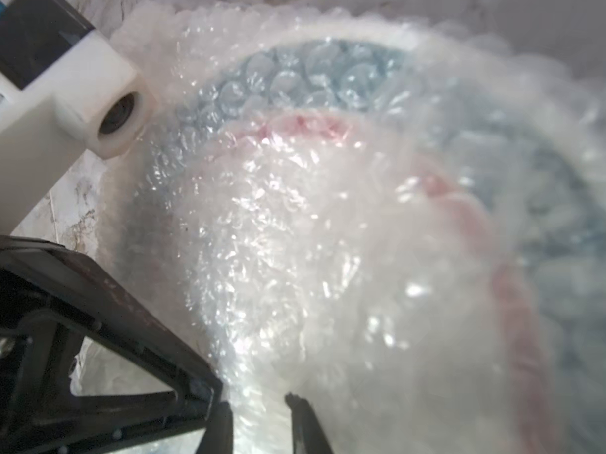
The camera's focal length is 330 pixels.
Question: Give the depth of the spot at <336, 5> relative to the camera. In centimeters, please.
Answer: 10.8 cm.

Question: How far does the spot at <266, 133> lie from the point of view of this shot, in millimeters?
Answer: 108 mm.

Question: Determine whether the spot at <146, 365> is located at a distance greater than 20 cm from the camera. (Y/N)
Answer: N.

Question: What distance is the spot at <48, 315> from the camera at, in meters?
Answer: 0.094 m.

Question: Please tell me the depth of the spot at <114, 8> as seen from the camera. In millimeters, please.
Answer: 192 mm.

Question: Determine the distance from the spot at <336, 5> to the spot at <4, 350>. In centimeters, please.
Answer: 14.1 cm.

